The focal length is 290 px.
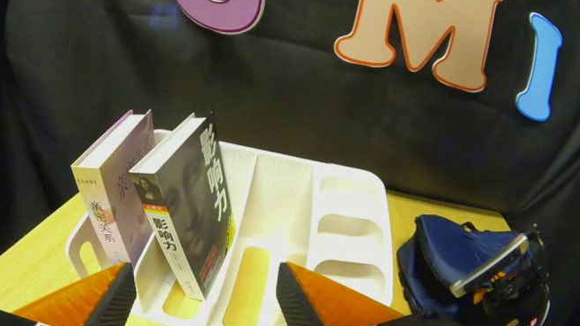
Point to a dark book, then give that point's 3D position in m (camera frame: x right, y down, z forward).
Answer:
(193,202), at (-0.098, 0.047, 0.279)

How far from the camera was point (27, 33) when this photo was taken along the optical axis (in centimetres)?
32.7

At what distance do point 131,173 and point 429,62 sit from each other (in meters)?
0.515

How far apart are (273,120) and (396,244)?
396mm

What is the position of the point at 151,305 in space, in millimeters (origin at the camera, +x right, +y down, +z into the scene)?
(-162, 213, 290)

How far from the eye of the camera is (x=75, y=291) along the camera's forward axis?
0.085 m

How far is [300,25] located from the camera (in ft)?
1.435

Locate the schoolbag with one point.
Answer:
(442,251)

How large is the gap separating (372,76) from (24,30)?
707 millimetres

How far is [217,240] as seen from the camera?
1.158ft

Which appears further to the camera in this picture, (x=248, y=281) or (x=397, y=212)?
(x=397, y=212)

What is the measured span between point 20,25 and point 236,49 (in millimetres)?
465

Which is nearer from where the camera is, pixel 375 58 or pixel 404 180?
pixel 375 58

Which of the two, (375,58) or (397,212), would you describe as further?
(397,212)

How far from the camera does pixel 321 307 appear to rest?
0.104 metres

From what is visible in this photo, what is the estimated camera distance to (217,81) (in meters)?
0.538

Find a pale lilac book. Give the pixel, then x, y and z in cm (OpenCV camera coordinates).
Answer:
(109, 194), at (-15.0, 3.3, 20.4)

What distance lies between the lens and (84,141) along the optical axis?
55.9cm

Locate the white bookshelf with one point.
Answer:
[282, 224]

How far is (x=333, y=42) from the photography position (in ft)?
1.485

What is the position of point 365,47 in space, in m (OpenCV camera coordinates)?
(0.144, -0.221, 0.450)
